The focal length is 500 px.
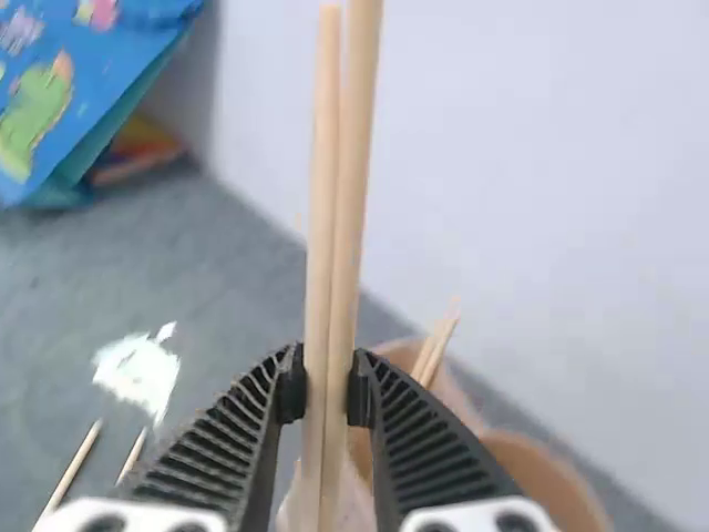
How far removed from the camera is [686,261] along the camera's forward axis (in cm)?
34.6

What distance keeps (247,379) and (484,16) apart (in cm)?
33.3

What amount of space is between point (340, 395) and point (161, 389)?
32.3cm

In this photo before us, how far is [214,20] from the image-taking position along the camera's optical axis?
50.1cm

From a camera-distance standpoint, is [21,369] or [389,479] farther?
[21,369]

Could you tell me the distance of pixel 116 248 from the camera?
0.49 m

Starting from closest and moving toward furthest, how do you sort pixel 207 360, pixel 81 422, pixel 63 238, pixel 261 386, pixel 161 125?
pixel 261 386 < pixel 81 422 < pixel 207 360 < pixel 63 238 < pixel 161 125

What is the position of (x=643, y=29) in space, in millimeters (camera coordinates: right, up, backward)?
(168, 143, -302)

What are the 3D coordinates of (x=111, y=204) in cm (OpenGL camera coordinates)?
(-26.9, 6.6, -53.3)

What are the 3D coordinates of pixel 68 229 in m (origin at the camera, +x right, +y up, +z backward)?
(-0.291, 0.036, -0.492)

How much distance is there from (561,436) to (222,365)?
31.3 cm

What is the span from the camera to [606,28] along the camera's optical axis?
0.31 meters

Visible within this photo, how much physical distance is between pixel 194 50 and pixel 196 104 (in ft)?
0.20

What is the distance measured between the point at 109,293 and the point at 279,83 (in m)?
0.25

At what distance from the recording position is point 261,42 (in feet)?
1.57

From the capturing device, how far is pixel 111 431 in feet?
1.20

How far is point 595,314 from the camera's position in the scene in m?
0.40

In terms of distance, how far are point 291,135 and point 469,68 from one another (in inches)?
8.07

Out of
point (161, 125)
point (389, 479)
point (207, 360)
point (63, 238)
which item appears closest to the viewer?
point (389, 479)

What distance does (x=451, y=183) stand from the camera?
0.43m

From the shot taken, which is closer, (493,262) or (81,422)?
(81,422)

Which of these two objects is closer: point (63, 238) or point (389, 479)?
point (389, 479)

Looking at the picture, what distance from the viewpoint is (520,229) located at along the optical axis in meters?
0.41
